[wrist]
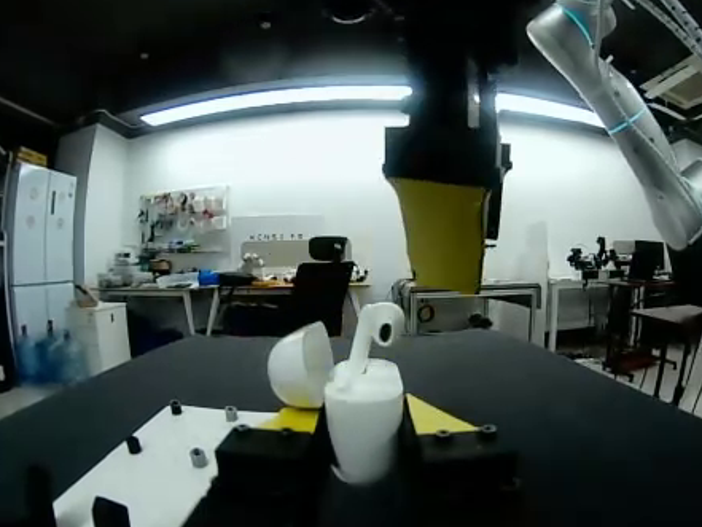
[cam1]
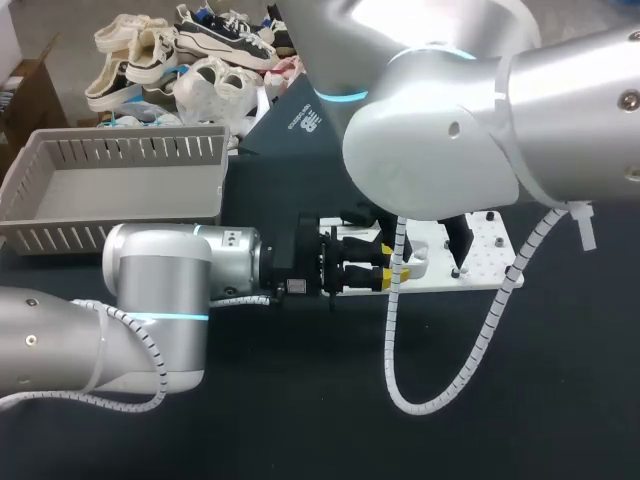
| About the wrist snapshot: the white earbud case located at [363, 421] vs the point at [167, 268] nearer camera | The white earbud case located at [363, 421]. |
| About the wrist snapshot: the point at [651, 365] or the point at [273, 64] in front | The point at [651, 365]. |
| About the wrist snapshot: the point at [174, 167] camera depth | 326 centimetres. |
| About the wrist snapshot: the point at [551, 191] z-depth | 300 centimetres. |
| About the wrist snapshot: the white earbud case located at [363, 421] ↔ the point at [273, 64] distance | 368 centimetres. |
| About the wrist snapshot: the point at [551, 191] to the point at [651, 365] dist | 203 centimetres. |
